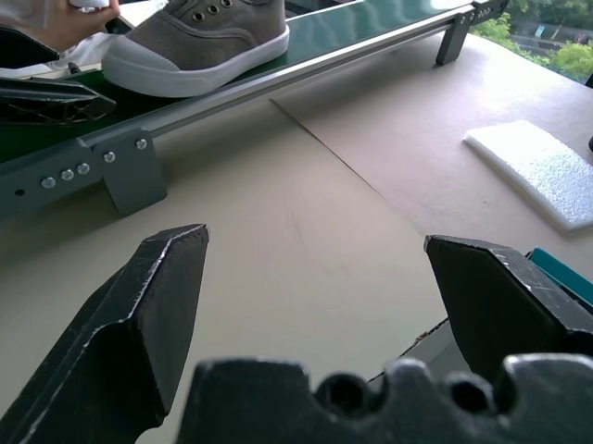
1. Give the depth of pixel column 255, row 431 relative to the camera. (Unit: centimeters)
4.3 centimeters
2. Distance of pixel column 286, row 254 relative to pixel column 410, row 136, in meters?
0.212 meters
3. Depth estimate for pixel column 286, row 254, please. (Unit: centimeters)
27.3 centimeters
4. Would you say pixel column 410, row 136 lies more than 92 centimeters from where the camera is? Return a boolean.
False
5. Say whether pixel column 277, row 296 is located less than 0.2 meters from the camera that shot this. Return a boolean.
False
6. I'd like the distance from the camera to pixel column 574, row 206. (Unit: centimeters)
31.9 centimeters
